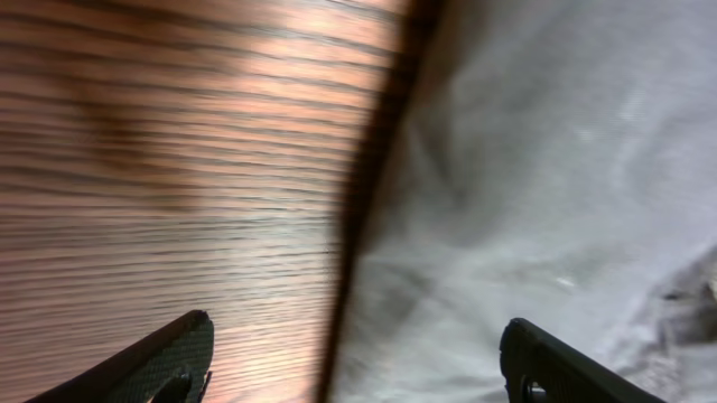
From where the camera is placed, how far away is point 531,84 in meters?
0.119

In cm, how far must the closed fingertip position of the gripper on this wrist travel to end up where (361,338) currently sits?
6.9

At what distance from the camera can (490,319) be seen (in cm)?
17.5

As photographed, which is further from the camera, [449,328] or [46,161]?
[449,328]

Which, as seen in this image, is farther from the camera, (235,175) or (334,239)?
(334,239)

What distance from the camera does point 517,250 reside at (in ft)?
0.515

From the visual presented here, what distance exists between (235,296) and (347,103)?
8.1cm

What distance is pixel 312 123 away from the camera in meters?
0.112

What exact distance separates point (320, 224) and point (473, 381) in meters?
0.134

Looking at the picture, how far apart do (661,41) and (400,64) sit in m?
0.100

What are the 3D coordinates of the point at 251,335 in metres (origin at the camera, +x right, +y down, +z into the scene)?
(-0.044, 0.054, 0.147)

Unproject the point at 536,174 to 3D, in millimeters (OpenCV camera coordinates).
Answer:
(67, -11, 139)

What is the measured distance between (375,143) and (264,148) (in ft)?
0.120

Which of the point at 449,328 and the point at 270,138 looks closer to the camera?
the point at 270,138

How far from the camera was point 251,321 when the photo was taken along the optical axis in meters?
0.144

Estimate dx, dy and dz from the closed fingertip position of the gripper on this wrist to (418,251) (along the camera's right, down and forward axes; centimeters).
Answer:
(2.3, -1.5, 4.3)

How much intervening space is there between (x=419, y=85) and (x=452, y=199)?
42 mm

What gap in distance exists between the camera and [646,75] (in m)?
0.135

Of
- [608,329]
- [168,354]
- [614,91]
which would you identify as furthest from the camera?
[608,329]

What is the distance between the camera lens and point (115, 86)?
3.58 inches

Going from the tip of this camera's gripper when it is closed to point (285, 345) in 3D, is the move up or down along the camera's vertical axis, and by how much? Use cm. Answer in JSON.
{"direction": "down", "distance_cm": 2.8}

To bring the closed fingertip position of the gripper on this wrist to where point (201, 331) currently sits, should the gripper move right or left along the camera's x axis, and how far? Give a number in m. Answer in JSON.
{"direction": "left", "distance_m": 0.038}

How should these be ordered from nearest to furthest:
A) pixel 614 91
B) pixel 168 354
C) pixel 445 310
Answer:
pixel 168 354 < pixel 614 91 < pixel 445 310

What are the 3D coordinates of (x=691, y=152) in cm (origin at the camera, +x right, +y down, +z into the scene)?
(15.5, -2.3, 16.8)

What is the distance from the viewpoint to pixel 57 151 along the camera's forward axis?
0.307ft

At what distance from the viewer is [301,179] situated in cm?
12.1

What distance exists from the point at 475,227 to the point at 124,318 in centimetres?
13.0
